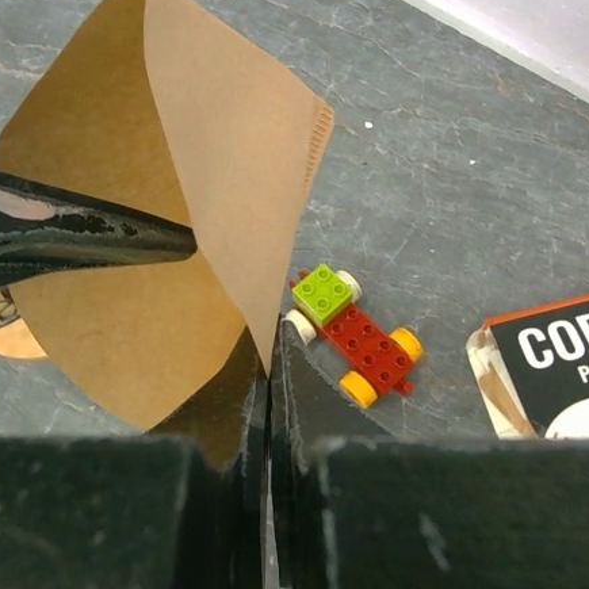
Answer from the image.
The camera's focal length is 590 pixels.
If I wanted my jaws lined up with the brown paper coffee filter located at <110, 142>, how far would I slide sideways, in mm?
I'd say 34mm to the left.

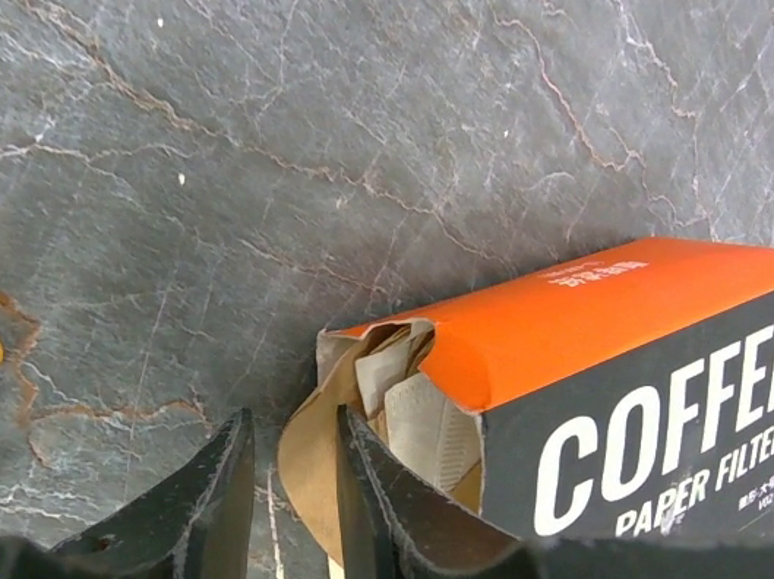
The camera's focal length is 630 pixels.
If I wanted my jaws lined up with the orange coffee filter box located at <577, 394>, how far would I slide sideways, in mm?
I'd say 56mm to the right.

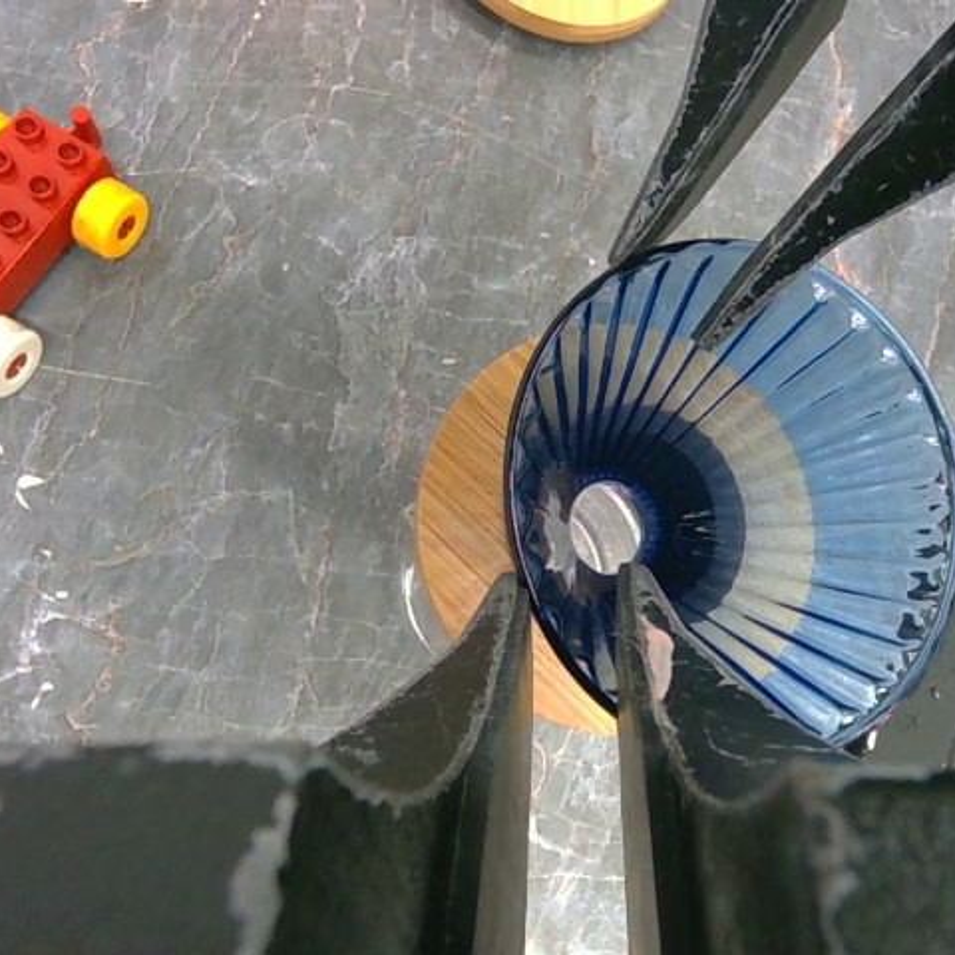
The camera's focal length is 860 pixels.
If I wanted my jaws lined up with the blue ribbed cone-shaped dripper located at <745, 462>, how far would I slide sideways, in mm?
I'd say 40mm to the right.

